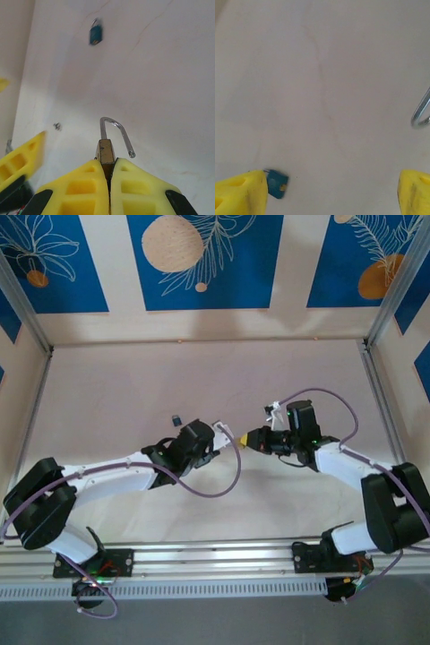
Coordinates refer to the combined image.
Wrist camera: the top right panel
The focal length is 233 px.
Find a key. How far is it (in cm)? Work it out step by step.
Position in the image: (276, 183)
Opposite edges: (271, 195), (277, 170)
Span in pixels = √((277 - 271)² + (195 - 170)²) = 26 px
True span ≈ 2.7 cm
Distance from the camera = focal length × true span / span in pixels = 233 × 2.7 / 26 = 24.2 cm
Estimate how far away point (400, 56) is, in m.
0.22
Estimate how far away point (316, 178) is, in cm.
23.4
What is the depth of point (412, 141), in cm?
19.1
